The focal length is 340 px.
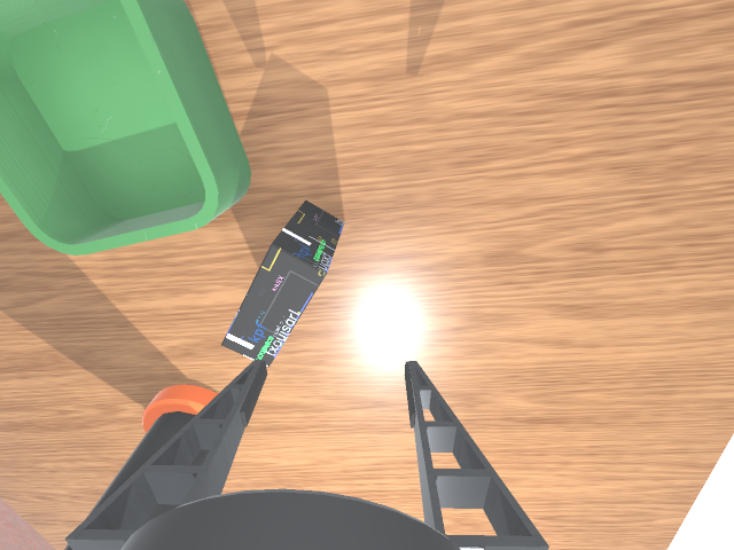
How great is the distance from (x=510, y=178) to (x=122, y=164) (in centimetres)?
25.5

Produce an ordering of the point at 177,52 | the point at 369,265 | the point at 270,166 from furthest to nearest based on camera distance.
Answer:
the point at 369,265, the point at 270,166, the point at 177,52

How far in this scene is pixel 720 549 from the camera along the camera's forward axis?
1.327 ft

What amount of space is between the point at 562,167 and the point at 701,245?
0.383 feet

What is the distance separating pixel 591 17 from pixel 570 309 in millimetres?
186

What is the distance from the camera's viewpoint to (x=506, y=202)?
0.741 ft

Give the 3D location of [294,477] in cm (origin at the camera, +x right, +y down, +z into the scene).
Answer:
(-8.3, 22.9, 38.6)

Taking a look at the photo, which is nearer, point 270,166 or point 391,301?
point 270,166

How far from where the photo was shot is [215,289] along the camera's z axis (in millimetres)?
272

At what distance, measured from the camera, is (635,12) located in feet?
0.577

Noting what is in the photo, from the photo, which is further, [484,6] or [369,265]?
[369,265]

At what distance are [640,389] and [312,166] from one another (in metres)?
0.329

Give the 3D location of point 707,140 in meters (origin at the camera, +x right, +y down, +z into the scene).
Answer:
(0.201, -0.080, 0.202)

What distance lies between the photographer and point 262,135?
21.5 cm

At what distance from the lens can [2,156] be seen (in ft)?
0.621

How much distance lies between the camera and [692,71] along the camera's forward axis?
186mm

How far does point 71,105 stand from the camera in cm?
21.1
